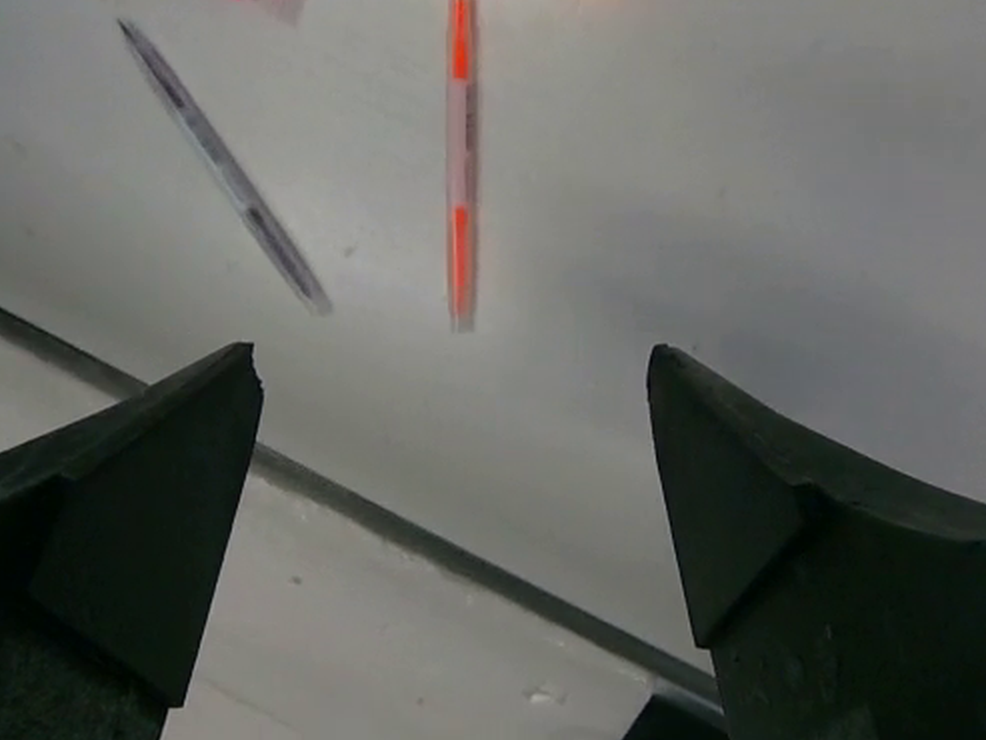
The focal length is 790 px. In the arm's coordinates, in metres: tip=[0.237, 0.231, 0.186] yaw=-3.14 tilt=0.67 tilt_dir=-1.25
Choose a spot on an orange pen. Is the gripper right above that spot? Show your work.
Orange pen: at (461, 141)
Where the gripper would land: (574, 217)
Error right in the picture ≈ -0.043 m
Error up in the picture ≈ 0.029 m
Picture right, in the arm's axes = (cos(yaw), sin(yaw)) = (cos(-3.14), sin(-3.14)) = (-1.000, -0.002)
Picture up, in the arm's axes = (-sin(yaw), cos(yaw)) = (0.002, -1.000)
Move = error right · picture right + error up · picture up = -0.043 · (-1.000, -0.002) + 0.029 · (0.002, -1.000) = (0.043, -0.029) m
Target = tip + move = (0.237, 0.231) + (0.043, -0.029) = (0.280, 0.202) m
Length of the move = √(0.043² + (-0.029)²) = 0.052 m
Lined up (within 0.02 m)? 0.052 ≥ 0.02, so no
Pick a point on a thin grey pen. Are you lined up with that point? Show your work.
Thin grey pen: at (221, 163)
Where the gripper would land: (574, 217)
Error right in the picture ≈ -0.146 m
Error up in the picture ≈ 0.017 m
Picture right, in the arm's axes = (cos(yaw), sin(yaw)) = (cos(-3.14), sin(-3.14)) = (-1.000, -0.002)
Picture up, in the arm's axes = (-sin(yaw), cos(yaw)) = (0.002, -1.000)
Move = error right · picture right + error up · picture up = -0.146 · (-1.000, -0.002) + 0.017 · (0.002, -1.000) = (0.146, -0.017) m
Target = tip + move = (0.237, 0.231) + (0.146, -0.017) = (0.383, 0.214) m
Length of the move = √(0.146² + (-0.017)²) = 0.147 m
Lined up (within 0.02 m)? 0.147 ≥ 0.02, so no
